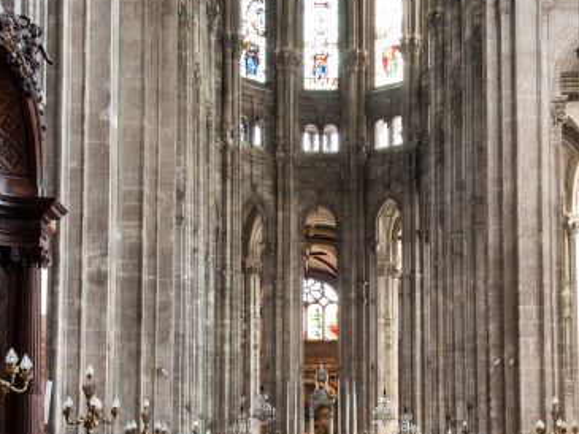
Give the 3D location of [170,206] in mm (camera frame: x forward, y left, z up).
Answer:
(38704, 3673, 289)

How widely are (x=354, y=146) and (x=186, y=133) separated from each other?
739 inches

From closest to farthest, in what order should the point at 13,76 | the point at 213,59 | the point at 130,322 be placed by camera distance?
the point at 13,76, the point at 130,322, the point at 213,59

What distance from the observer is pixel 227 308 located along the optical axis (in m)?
57.9

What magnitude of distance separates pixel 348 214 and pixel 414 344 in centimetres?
797

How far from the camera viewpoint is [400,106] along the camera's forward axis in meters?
62.9

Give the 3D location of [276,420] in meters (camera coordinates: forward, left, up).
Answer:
(59.58, 0.62, -9.94)

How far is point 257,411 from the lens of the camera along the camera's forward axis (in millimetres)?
58461

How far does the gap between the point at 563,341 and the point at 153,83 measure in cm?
1762

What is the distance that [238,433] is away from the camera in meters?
56.5

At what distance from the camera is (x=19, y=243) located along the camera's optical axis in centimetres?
1846

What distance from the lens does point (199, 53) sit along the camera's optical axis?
5016cm

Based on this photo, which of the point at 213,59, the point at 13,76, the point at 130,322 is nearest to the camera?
the point at 13,76

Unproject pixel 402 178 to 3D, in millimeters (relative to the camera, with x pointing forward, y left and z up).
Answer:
(61781, -5643, 1911)

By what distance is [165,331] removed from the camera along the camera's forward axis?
37170mm

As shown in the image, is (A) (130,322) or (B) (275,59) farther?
(B) (275,59)

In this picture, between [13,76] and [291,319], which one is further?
[291,319]

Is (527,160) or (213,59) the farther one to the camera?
(213,59)

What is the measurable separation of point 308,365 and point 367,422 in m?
15.7

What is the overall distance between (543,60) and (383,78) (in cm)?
2517

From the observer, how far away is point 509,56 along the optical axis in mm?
39196

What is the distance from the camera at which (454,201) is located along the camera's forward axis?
51.4 meters

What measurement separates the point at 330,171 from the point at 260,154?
3.64 metres
